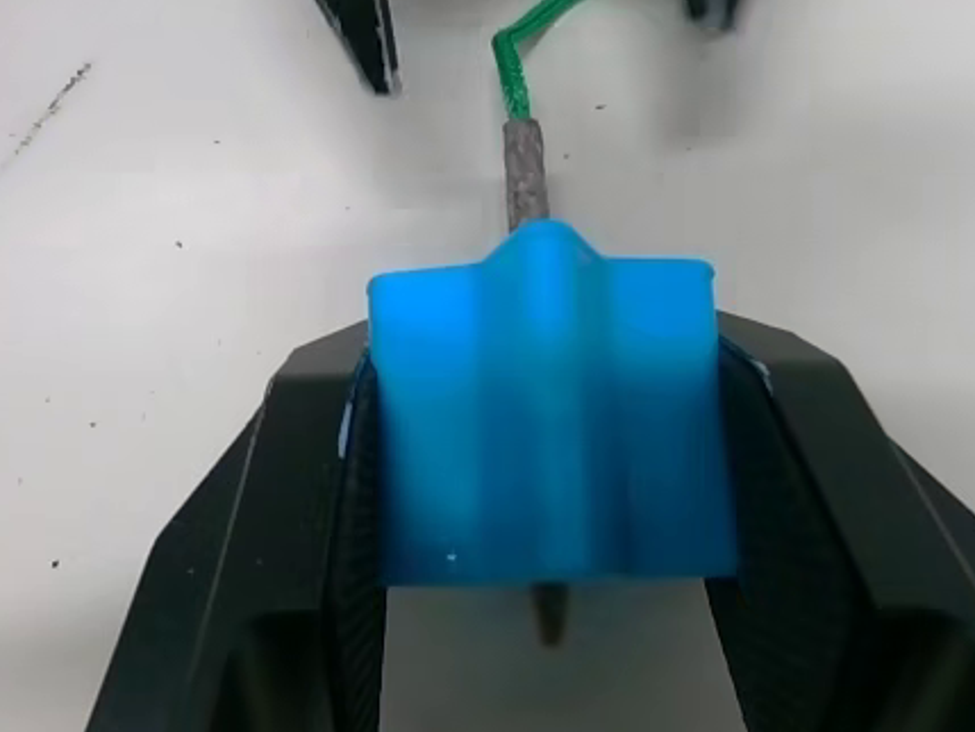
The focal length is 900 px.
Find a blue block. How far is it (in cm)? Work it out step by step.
Pixel: (548, 371)
Edge pixels: (541, 221), (561, 580)
Span in pixels = sqrt((561 - 541)^2 + (580 - 221)^2) = 360 px
Physical span ≈ 3.0 cm
Distance = focal length * physical span / span in pixels = 900 * 3.0 / 360 = 7.5 cm
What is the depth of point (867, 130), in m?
0.112
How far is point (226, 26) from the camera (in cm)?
12.3
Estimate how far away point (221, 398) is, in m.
0.103
